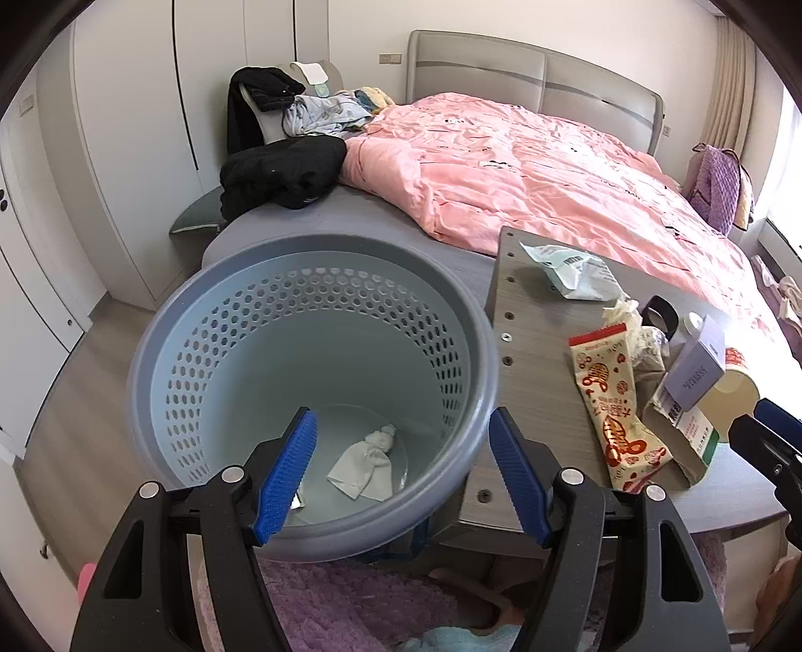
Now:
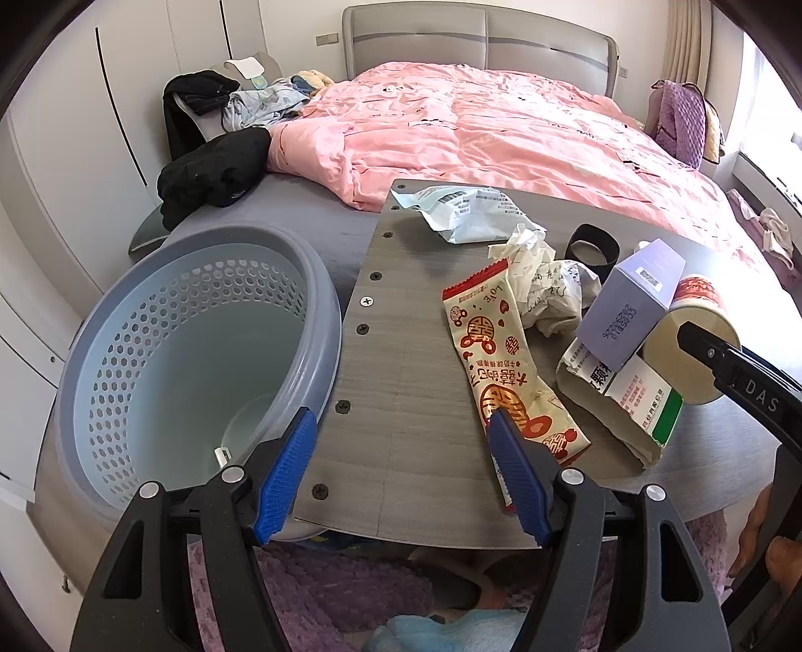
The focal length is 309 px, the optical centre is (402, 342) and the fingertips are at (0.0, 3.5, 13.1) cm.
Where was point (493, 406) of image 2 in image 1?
[610, 432]
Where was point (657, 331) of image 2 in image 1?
[716, 386]
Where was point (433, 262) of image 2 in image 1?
[551, 311]
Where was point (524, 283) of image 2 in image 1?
[631, 342]
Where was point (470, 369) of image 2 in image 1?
[593, 403]
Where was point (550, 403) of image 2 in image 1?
[643, 431]
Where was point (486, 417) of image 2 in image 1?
[608, 439]
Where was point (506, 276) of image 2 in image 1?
[625, 336]
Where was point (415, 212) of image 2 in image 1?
[537, 265]
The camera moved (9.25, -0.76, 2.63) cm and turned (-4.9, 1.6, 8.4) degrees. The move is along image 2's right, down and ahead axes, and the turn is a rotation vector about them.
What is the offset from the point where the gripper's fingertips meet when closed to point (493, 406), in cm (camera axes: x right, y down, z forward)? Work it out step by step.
In image 1: (610, 432)
Lens distortion: too large to triangulate
Estimated depth ~ 14.2 cm
Right of the camera ~ 4.4 cm
Down from the camera ~ 3.1 cm
Offset = (right, down, depth) - fingertips = (4.4, 3.1, 14.2) - (0.0, 3.5, 13.1) = (4.4, -0.4, 1.1) cm
If I closed now, would that point be between the fingertips? maybe
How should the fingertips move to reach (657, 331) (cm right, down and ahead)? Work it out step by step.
In image 1: (716, 386)
Lens distortion: too large to triangulate
Estimated depth ~ 13.8 cm
Right of the camera ~ 15.2 cm
Down from the camera ~ -0.7 cm
Offset = (right, down, depth) - fingertips = (15.2, -0.7, 13.8) - (0.0, 3.5, 13.1) = (15.2, -4.2, 0.7) cm
If I closed now, would that point be between the fingertips? no
